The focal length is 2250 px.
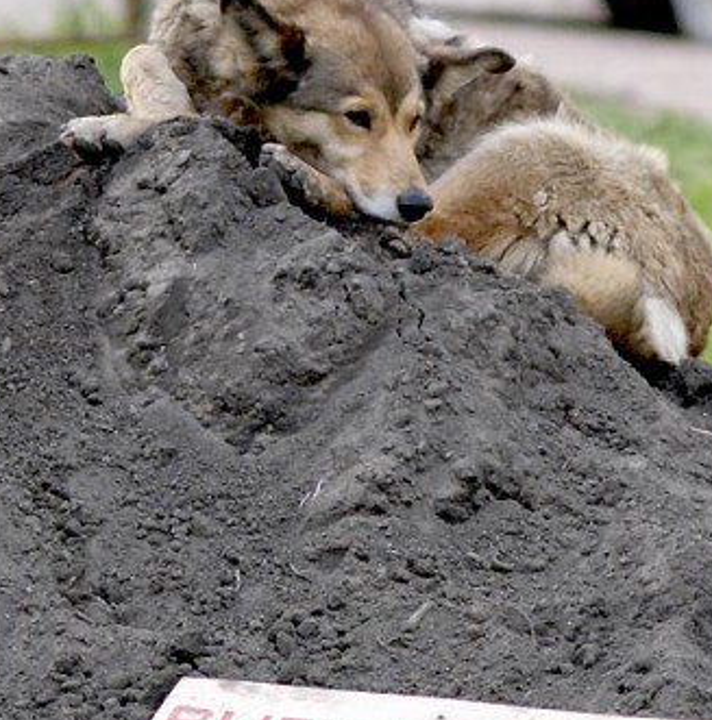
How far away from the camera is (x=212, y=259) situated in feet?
18.1

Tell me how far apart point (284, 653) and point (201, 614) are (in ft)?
0.76

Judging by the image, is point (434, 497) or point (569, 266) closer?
point (434, 497)

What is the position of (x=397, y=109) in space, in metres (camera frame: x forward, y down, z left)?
(6.27, -0.70, -0.12)

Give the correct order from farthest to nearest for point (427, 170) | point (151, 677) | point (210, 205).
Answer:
point (427, 170)
point (210, 205)
point (151, 677)

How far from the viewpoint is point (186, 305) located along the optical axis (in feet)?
17.9

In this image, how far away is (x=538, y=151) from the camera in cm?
644

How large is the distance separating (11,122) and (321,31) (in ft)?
2.98

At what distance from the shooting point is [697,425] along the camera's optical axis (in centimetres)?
586

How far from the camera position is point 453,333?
5371mm

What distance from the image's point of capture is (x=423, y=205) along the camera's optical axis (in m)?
5.99

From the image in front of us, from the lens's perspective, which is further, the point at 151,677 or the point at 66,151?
the point at 66,151

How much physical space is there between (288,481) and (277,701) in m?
0.70

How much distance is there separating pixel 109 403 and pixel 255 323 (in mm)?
397

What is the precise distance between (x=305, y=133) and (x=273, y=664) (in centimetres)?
204

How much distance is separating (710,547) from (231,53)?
7.44ft

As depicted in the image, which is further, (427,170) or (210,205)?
(427,170)

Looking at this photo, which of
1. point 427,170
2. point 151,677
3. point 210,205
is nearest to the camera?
point 151,677

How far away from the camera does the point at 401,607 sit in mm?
4800

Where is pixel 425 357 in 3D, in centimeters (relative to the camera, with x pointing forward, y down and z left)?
(526, -1, -16)

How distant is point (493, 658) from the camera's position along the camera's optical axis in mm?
4657

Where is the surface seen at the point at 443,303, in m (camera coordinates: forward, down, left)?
(5.47, -0.14, -0.21)

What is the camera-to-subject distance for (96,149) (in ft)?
19.2
